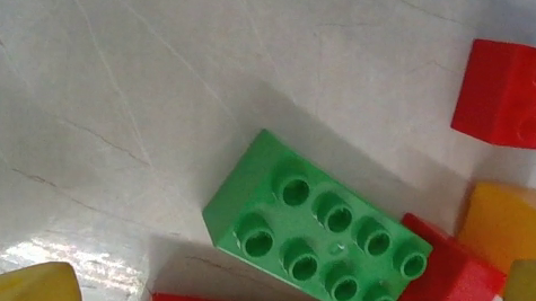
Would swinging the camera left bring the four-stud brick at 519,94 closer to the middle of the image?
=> no
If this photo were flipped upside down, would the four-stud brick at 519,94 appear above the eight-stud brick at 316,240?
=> no
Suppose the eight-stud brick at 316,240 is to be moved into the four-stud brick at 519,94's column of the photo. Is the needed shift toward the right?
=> yes
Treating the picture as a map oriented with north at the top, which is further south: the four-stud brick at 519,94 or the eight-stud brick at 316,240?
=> the eight-stud brick
